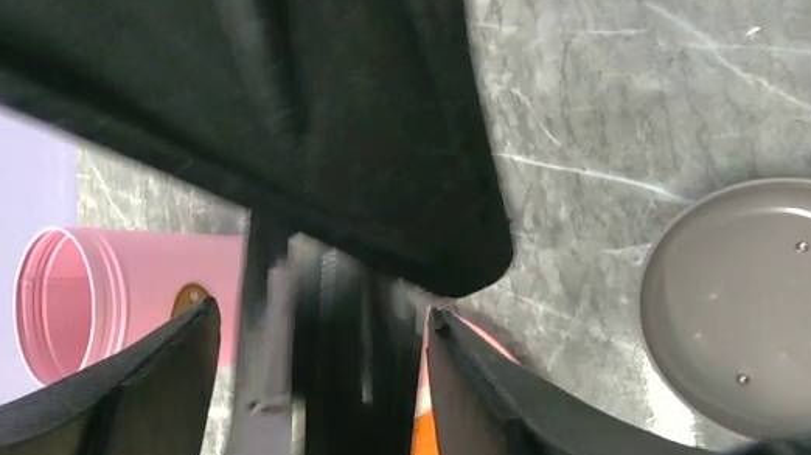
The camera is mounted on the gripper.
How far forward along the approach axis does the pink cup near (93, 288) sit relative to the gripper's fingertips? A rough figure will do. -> It's 0.12 m.
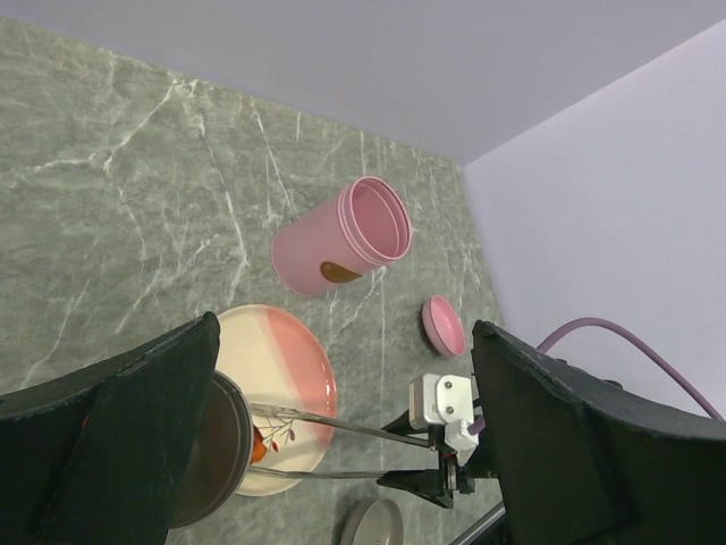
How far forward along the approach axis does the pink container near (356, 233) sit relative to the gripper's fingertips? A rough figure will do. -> It's 0.27 m.
